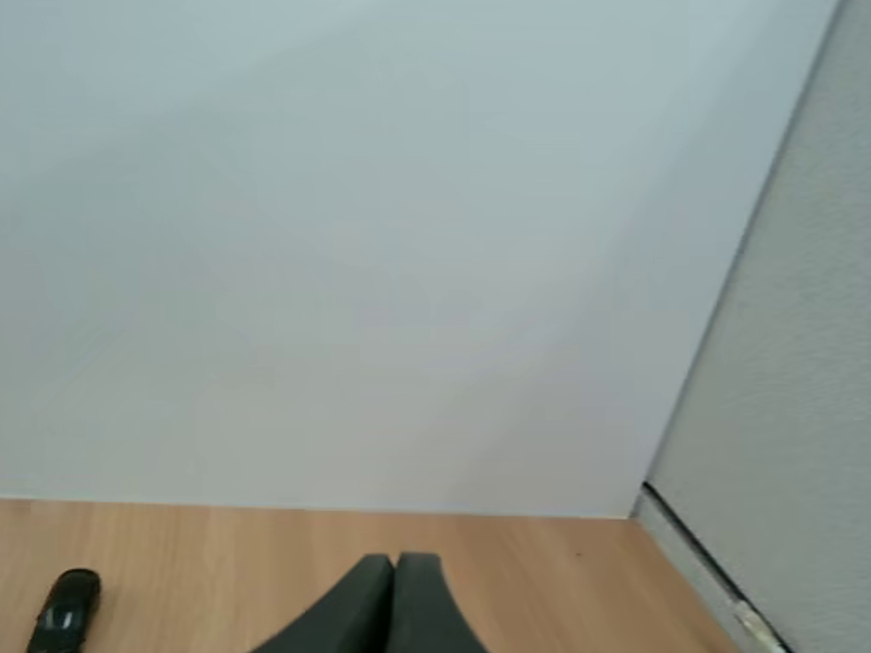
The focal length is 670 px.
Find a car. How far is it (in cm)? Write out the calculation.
Position in the image: (64, 617)
Opposite edges: (42, 611), (87, 627)
Size in pixels = √((87 - 42)² + (627 - 611)²) = 48 px
True size ≈ 2.8 cm
Depth = focal length × true size / size in pixels = 670 × 2.8 / 48 = 39.1 cm
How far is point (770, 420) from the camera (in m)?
0.526
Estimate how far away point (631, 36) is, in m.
0.456
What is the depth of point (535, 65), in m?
0.448
